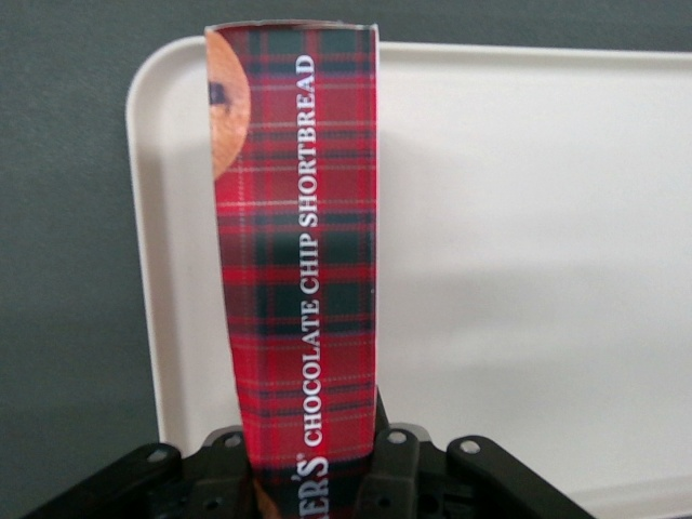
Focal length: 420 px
sensor-to-tray near <519, 271> distance (centimetres) ... 23
nearer item, the red cookie box near <297, 249> vs the point at <423, 208> ... red cookie box near <297, 249>
the point at <215, 496> range from camera (centimetres) ... 9
measured depth of the point at <589, 287> (centimetres) ... 24
camera range to the point at <132, 44> (centimetres) ... 19
the point at <48, 48> depth (from camera) (centimetres) ... 18
the point at <381, 20> camera depth (centimetres) ... 20
